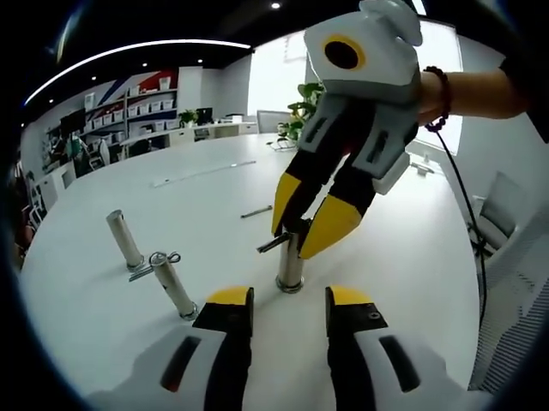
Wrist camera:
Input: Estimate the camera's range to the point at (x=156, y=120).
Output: Approx. 345.1 cm
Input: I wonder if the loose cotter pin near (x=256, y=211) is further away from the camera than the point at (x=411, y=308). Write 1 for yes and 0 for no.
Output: 1
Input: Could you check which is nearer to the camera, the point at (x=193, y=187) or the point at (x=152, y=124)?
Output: The point at (x=193, y=187)
